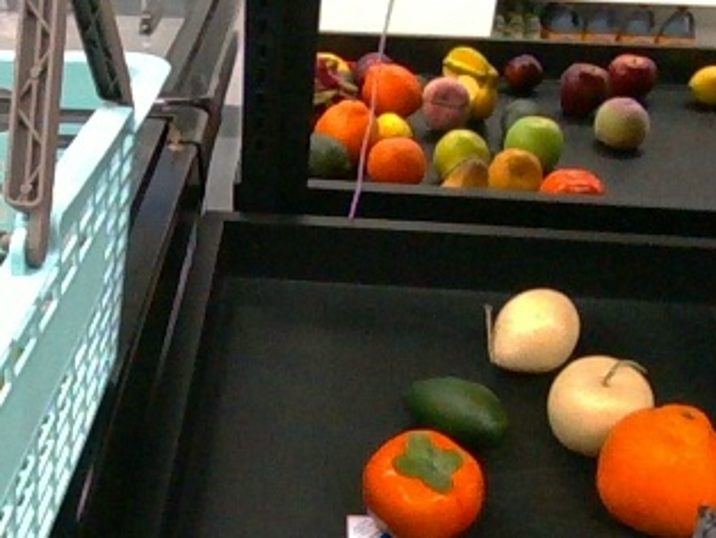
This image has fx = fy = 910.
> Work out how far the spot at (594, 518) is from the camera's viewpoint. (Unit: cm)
It's about 72.3 centimeters away.
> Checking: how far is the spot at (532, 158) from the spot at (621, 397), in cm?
About 54.4 centimeters.
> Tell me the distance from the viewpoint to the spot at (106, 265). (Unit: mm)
459 millimeters.
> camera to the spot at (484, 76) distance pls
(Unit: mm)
1677 millimeters from the camera.
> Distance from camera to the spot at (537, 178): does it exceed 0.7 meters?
yes
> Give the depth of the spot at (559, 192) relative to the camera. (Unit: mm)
Maybe 1187 millimeters.
